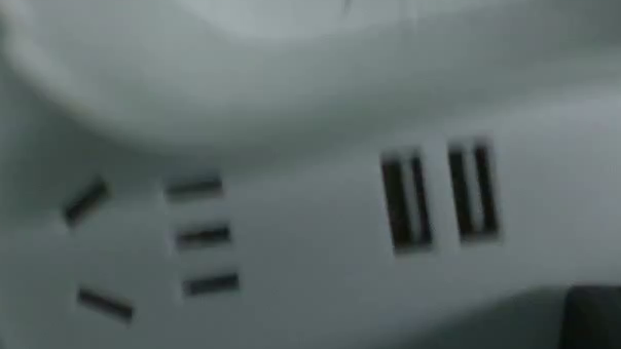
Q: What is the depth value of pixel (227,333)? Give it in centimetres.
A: 12.1 cm.
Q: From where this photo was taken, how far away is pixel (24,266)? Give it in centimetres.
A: 11.9 cm.
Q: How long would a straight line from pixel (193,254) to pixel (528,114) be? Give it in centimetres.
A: 4.6 cm.
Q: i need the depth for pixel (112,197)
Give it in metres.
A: 0.117 m.
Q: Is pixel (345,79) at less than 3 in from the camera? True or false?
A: False.
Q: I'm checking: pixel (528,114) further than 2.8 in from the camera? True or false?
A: True.
